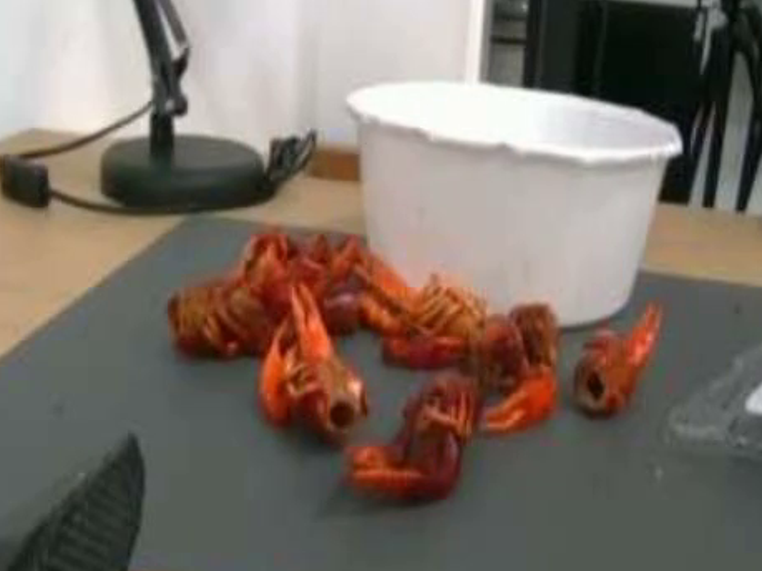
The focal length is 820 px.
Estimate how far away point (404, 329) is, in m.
0.475
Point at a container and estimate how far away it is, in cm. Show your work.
Location: (515, 193)
Edges: (361, 157), (647, 229)
Size in the image = √((647 - 361)² + (229 - 157)²) = 295 px
Actual size ≈ 18.4 cm
Distance = focal length × actual size / size in the image = 820 × 18.4 / 295 = 51.1 cm
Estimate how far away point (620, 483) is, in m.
0.366
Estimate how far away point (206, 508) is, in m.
0.327
